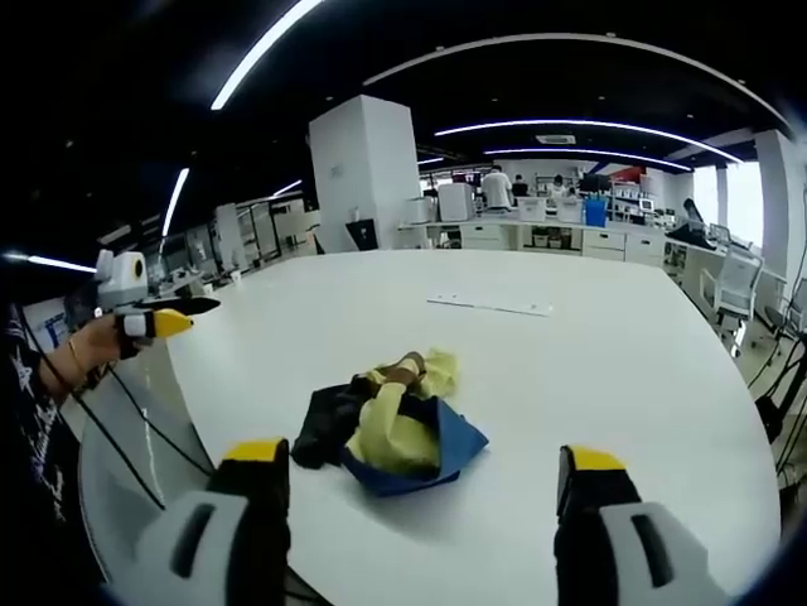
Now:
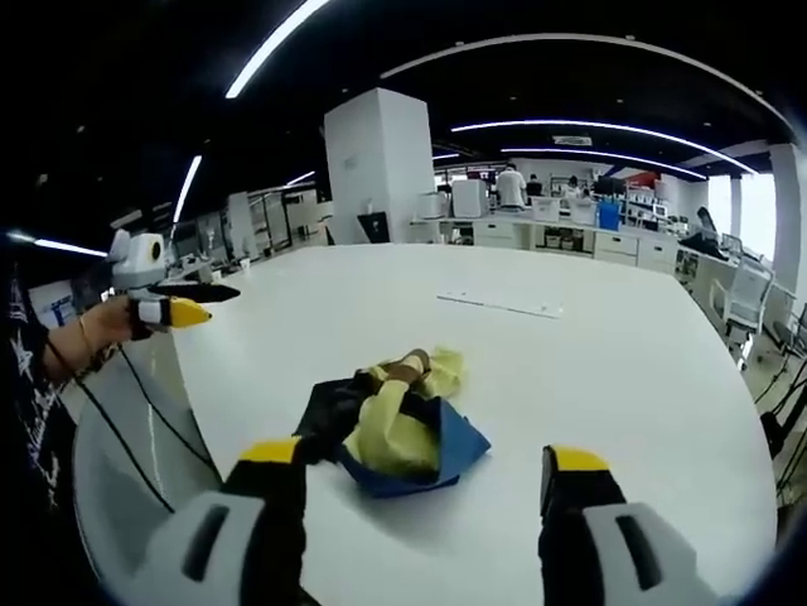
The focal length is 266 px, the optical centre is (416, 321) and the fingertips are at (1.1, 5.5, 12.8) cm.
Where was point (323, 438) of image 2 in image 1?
[325, 443]
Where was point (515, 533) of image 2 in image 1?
[518, 527]
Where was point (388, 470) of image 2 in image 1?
[391, 469]
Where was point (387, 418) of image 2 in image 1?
[387, 419]
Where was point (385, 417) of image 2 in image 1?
[385, 418]
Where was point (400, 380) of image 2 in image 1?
[397, 382]
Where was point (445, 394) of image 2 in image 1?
[441, 394]
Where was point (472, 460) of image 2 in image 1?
[470, 456]
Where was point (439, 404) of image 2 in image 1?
[436, 404]
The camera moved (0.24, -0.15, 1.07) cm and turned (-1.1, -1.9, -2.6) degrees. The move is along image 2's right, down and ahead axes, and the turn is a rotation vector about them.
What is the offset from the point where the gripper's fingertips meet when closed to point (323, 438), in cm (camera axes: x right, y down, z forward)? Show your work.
Same point in image 1: (325, 443)
Lens distortion: too large to triangulate
Estimated depth ≈ 25.7 cm
Right of the camera ≈ -10.2 cm
Down from the camera ≈ 12.8 cm
Offset = (right, down, depth) - fingertips = (-10.2, 12.8, 25.7) - (1.1, 5.5, 12.8) = (-11.3, 7.3, 12.9) cm
Would closing now pinch that exact spot? no
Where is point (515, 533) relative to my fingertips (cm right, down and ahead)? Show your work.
Same point in image 1: (518, 527)
Lens distortion: too large to triangulate
Estimated depth ≈ 15.9 cm
Right of the camera ≈ 8.3 cm
Down from the camera ≈ 17.8 cm
Offset = (right, down, depth) - fingertips = (8.3, 17.8, 15.9) - (1.1, 5.5, 12.8) = (7.2, 12.3, 3.1) cm
Would closing now pinch that exact spot? no
